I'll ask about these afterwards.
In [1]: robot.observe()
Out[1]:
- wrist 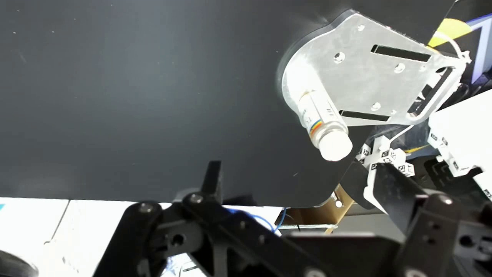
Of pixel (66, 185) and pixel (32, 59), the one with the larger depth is pixel (66, 185).
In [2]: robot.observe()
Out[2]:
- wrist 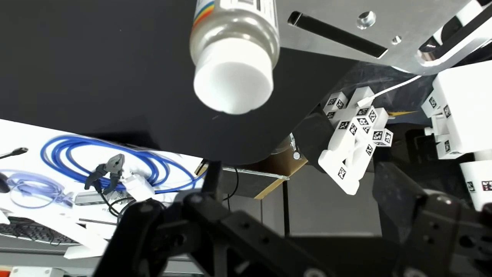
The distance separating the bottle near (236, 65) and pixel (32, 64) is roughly 28 cm.
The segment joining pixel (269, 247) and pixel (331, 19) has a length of 20 cm.
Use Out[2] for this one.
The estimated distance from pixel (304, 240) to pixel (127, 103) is 31 cm.
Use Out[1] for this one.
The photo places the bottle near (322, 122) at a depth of 37 cm.
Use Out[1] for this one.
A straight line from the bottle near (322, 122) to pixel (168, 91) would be 23 cm long.
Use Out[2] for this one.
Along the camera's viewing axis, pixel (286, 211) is 157 cm out.
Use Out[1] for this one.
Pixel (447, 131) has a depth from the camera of 72 cm.
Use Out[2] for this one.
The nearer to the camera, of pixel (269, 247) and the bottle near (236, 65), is pixel (269, 247).
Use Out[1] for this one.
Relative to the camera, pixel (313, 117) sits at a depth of 39 cm.
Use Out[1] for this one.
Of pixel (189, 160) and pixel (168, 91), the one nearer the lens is pixel (168, 91).
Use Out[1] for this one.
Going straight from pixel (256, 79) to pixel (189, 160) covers 20 cm.
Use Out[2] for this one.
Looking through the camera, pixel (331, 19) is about 23 cm away.
